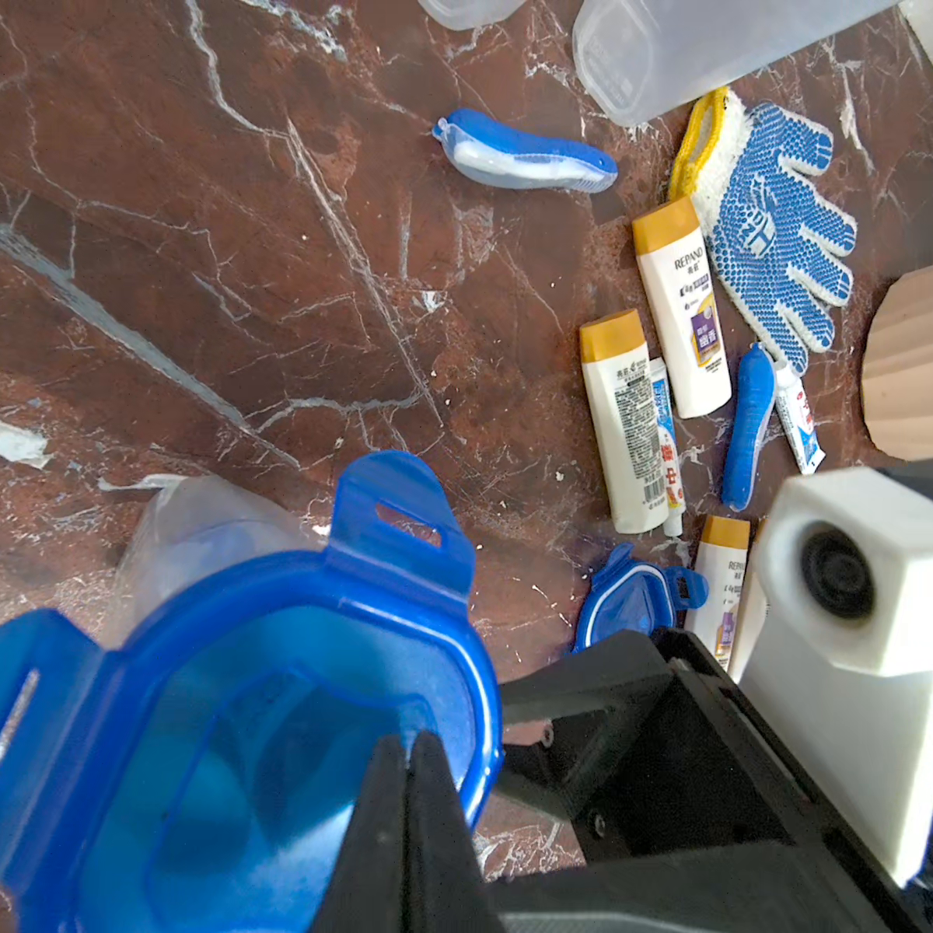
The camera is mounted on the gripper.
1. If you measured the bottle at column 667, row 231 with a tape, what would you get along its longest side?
118 mm
